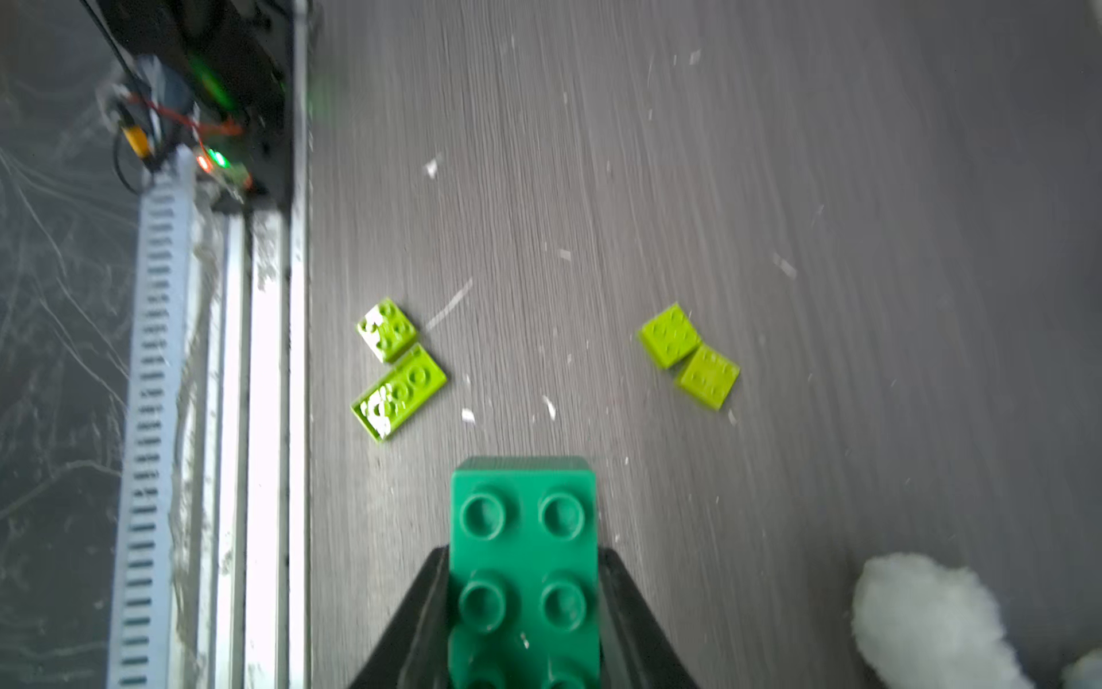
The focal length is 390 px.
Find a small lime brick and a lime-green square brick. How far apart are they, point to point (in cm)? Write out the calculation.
Small lime brick: at (384, 326), depth ≈ 28.0 cm
Lime-green square brick: at (709, 374), depth ≈ 27.2 cm
Offset across the image ≈ 23.4 cm
Depth offset = 28.0 - 27.2 = 0.8 cm
Total distance = √(offset across the image² + depth offset²) = √(23.4² + 0.8²) = 23.4 cm
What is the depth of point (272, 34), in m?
0.339
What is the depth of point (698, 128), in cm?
32.8
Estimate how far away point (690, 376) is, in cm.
27.1
